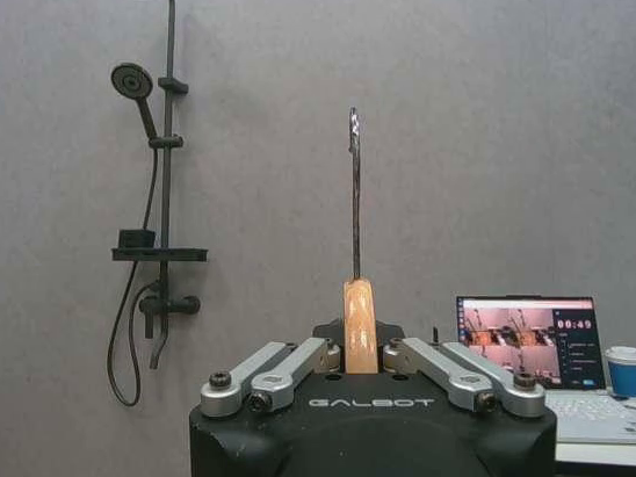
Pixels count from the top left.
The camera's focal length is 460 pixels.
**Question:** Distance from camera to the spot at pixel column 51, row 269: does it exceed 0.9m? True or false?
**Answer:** true

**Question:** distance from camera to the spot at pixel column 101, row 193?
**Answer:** 1.55m

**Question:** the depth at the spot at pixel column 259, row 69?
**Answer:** 1.46m

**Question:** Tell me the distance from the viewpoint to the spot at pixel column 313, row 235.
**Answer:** 1.41m

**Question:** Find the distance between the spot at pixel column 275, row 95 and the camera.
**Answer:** 1.45m

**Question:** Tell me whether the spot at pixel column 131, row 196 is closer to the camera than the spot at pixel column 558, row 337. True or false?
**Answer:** false

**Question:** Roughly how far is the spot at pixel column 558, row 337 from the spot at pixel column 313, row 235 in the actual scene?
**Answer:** 0.73m

